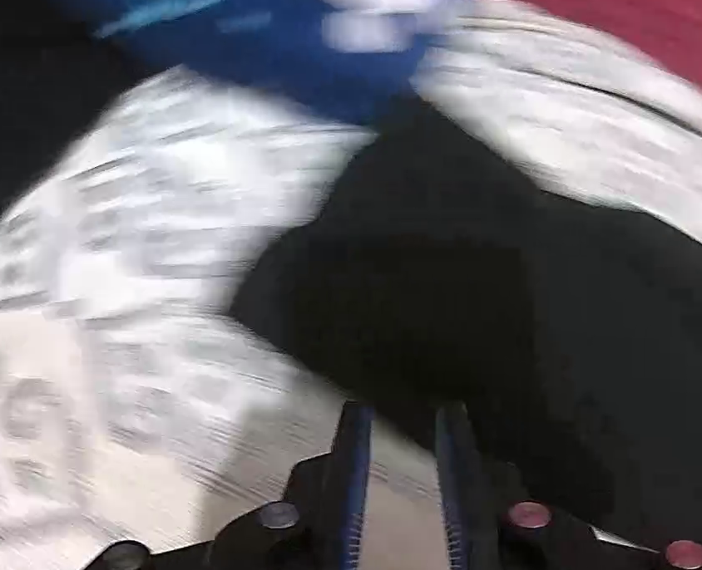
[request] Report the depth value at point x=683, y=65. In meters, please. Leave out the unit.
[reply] 0.312
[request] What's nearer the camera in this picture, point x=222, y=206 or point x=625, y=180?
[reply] point x=222, y=206
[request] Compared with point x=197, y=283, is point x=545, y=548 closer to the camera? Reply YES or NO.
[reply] YES
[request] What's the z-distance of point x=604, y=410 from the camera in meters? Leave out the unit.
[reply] 0.165
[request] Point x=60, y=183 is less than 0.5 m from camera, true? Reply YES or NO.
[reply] YES
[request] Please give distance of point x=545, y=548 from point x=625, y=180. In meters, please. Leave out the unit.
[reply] 0.247
